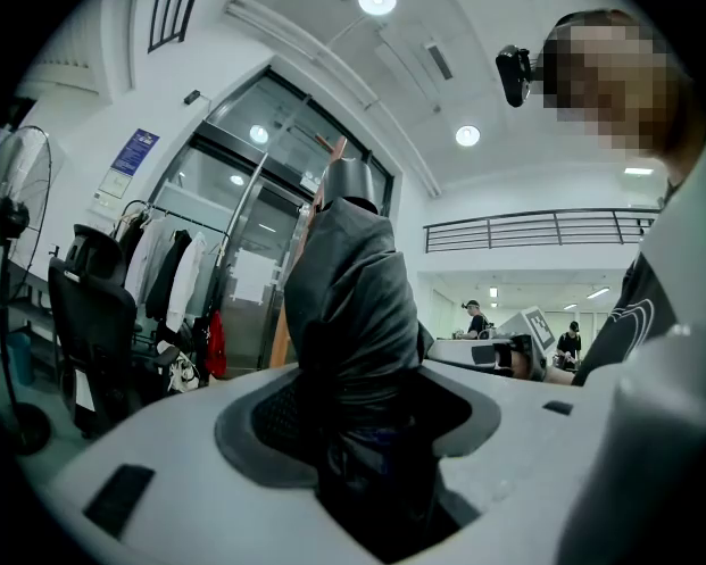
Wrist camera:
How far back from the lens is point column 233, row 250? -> 1593 mm
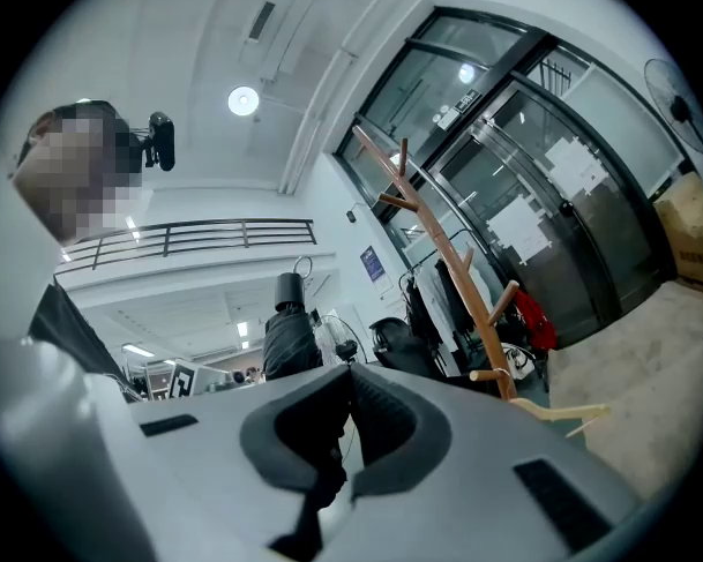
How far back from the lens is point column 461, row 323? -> 1231 mm
